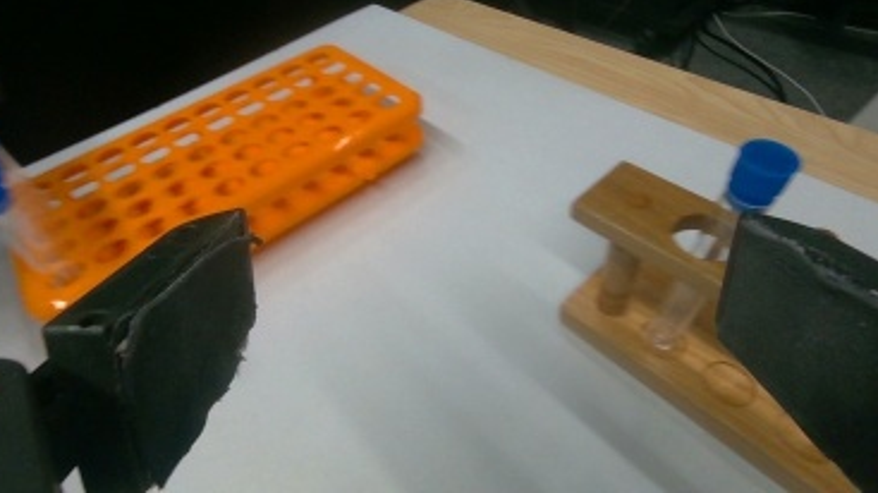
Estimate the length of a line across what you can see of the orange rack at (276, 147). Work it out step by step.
Actual size: about 24.2 cm
Opposite edges: (16, 270), (410, 89)
Size in pixels = sqrt((410 - 16)^2 + (270 - 89)^2) = 434 px
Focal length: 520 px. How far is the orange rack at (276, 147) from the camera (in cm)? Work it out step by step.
Depth = focal length * actual size / size in pixels = 520 * 24.2 / 434 = 29.0 cm
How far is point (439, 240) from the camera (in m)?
0.313
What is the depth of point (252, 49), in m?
1.161
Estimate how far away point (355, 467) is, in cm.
22.4
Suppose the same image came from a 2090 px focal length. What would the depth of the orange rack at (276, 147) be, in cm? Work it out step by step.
Depth = focal length * actual size / size in pixels = 2090 * 24.2 / 434 = 116.5 cm
